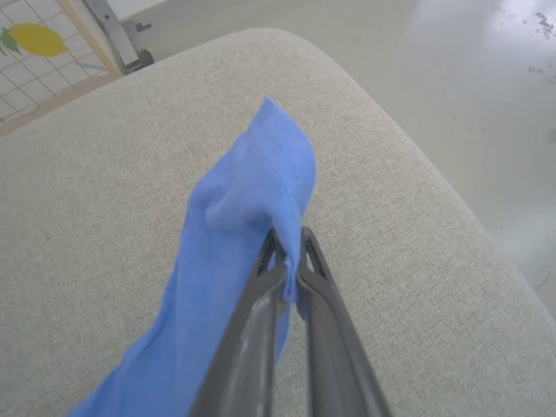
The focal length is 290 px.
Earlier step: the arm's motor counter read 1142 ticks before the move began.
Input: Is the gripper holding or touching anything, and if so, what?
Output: It is holding a blue cloth.
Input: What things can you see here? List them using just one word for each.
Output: Cloth, table, gripper, floor, lemon
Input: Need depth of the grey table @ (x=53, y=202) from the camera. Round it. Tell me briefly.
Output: The grey table @ (x=53, y=202) is at a depth of 0.24 m.
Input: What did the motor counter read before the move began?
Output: It read 1142 ticks.
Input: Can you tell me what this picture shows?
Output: A gripper is pinching a blue cloth above a greyish-beige table with a rounded corner, with a grey floor beyond and a yellow lemon design on a white grid in the top left.
